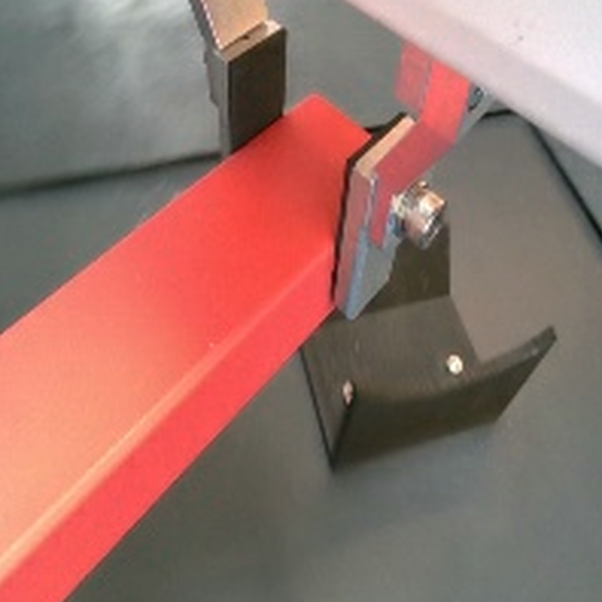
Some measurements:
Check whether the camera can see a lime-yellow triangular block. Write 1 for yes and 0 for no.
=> 0
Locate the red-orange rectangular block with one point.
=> (135, 390)
